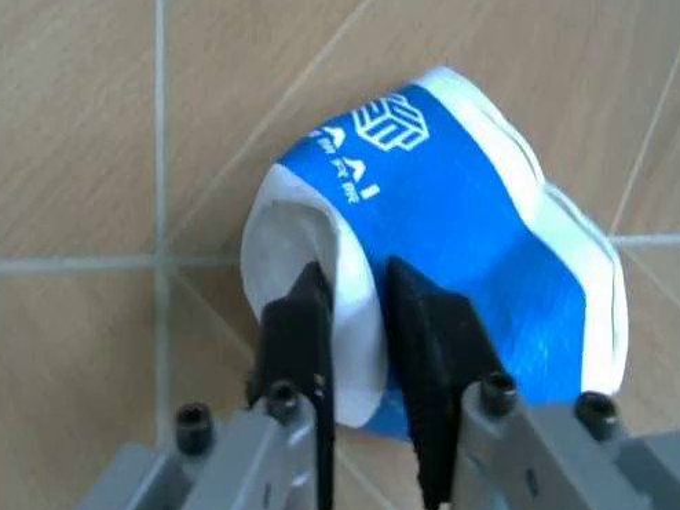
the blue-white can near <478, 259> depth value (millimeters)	140
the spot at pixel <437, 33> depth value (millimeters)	232
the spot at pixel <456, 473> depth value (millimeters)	90
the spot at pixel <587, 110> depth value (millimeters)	245
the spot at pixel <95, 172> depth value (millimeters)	162
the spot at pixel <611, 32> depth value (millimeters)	270
